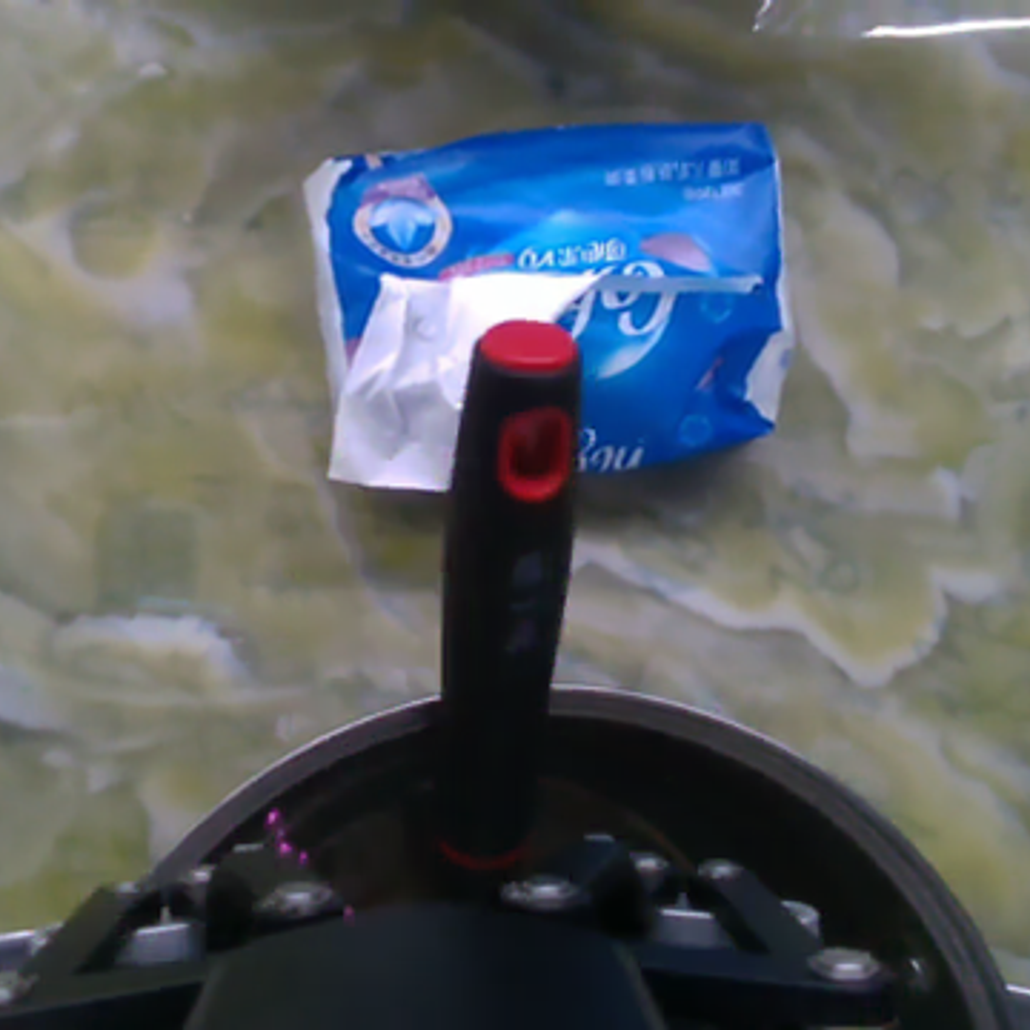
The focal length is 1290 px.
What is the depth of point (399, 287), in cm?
38.4
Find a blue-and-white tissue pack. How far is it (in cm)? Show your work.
Pixel: (590, 227)
Edges: (322, 325), (781, 284)
Size in pixels = sqrt((781 - 322)^2 + (325 - 284)^2) = 461 px
True size ≈ 14.0 cm
Distance = focal length * true size / size in pixels = 1290 * 14.0 / 461 = 39.2 cm
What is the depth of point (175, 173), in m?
0.425
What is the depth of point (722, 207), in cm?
39.9
